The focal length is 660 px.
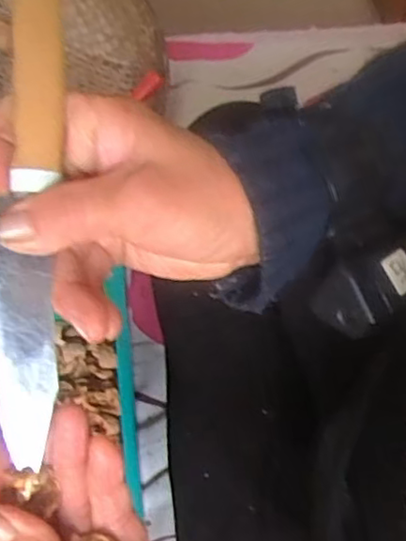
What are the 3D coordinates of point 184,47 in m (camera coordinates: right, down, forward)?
(-0.020, -0.239, 0.710)

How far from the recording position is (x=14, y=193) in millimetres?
248

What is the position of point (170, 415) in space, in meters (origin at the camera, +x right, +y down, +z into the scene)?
(-0.026, 0.114, 0.516)

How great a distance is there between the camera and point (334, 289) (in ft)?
0.94

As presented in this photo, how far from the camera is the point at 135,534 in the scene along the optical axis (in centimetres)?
25.4

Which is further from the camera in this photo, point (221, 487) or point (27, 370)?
point (221, 487)

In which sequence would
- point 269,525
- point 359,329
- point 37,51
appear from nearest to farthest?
point 37,51, point 359,329, point 269,525

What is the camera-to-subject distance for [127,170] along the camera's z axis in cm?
24.9

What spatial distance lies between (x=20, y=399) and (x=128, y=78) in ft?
1.53

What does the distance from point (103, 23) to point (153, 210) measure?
1.640 feet

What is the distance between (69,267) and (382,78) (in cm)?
17.0

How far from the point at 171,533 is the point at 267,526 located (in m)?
0.10

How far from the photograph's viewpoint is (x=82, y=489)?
0.25m

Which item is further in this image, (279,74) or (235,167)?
(279,74)

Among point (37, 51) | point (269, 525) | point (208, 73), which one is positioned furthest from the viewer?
point (208, 73)

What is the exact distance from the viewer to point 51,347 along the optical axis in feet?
0.86

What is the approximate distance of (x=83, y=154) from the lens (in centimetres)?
25.9

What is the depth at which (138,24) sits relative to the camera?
0.63 metres

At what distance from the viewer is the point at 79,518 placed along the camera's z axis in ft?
0.82

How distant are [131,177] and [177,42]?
1.668 ft

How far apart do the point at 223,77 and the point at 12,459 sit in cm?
53.5

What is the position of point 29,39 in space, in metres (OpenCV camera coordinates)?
(-0.065, -0.086, 0.246)
